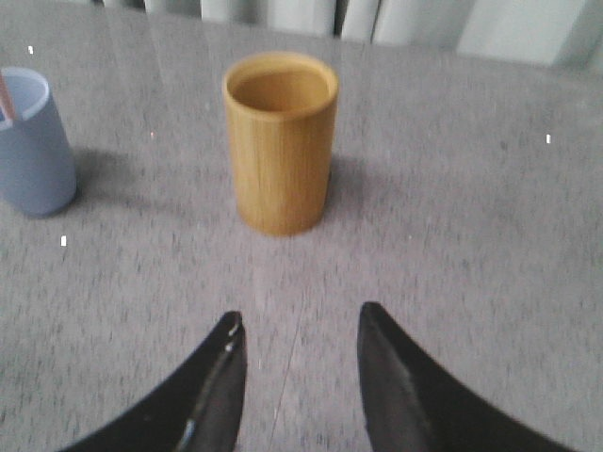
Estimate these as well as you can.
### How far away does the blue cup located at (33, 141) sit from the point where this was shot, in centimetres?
It's roughly 33.6cm from the lens.

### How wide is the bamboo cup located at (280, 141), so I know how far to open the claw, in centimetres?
About 7.4cm.

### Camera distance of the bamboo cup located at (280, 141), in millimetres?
About 298mm from the camera.

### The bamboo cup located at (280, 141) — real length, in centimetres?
Somewhere around 14.3cm.

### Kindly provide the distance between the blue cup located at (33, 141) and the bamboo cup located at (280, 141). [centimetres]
It comes to 18.4cm.

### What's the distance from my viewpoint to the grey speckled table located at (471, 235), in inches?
15.7in or so.

